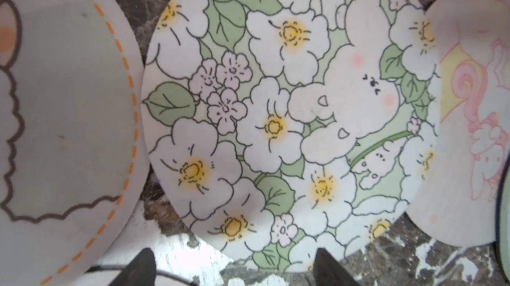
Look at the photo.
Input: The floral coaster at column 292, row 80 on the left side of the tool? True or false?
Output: False.
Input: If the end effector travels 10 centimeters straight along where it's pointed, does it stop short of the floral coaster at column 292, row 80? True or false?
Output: False.
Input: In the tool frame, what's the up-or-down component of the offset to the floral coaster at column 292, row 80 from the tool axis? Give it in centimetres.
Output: Up by 6.0 centimeters.
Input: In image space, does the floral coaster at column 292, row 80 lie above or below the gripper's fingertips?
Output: Above.
